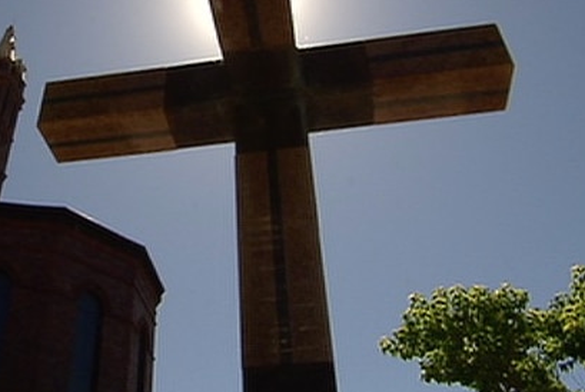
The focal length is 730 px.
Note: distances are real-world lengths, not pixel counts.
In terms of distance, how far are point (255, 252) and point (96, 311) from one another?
1706 centimetres

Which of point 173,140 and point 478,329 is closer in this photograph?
point 173,140

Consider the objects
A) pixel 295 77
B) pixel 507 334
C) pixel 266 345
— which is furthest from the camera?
pixel 507 334

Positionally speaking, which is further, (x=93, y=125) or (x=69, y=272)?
(x=69, y=272)

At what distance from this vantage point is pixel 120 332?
65.8 feet

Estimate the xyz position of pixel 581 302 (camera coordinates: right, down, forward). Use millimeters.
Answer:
(4935, 1803, 12552)

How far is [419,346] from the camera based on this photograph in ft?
42.7

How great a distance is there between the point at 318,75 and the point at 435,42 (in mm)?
799

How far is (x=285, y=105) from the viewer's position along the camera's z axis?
15.1ft

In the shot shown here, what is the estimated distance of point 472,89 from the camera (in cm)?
469

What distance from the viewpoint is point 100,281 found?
20109mm

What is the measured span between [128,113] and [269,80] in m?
0.98

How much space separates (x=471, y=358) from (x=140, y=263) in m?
11.5

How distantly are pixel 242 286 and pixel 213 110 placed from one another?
1267 mm

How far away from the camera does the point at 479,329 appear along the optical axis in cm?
1262

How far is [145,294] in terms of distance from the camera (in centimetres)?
2189

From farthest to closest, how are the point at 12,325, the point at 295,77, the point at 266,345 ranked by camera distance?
1. the point at 12,325
2. the point at 295,77
3. the point at 266,345

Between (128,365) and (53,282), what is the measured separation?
3.16 metres

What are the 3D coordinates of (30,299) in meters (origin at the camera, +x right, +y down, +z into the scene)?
(-6.52, 2.56, 18.53)

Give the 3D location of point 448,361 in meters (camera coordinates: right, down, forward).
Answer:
(2.65, 2.78, 12.58)

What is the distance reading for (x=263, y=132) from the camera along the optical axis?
4.51m

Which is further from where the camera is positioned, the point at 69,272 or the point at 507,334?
the point at 69,272

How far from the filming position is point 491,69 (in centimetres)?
458
